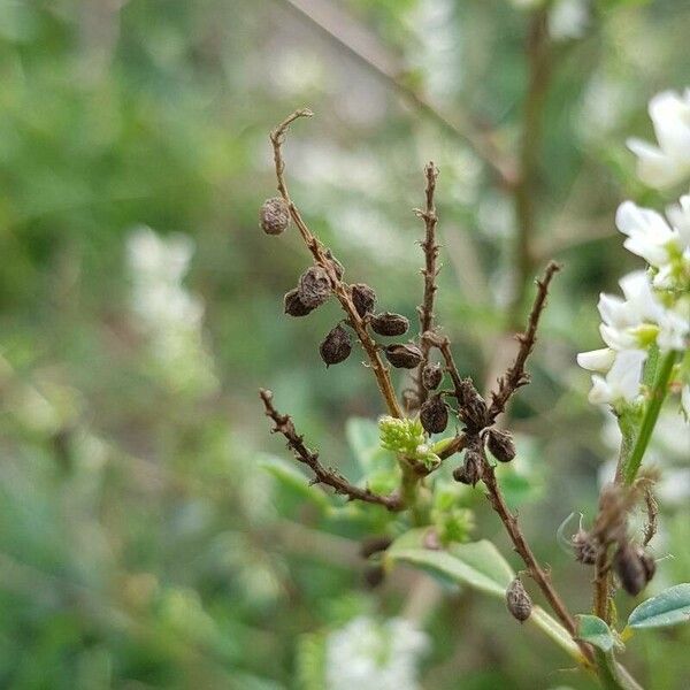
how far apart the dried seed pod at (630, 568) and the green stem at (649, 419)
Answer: approx. 0.011 metres
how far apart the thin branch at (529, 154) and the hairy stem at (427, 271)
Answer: approx. 0.108 metres
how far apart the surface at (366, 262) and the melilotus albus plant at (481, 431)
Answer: approx. 0.172 metres
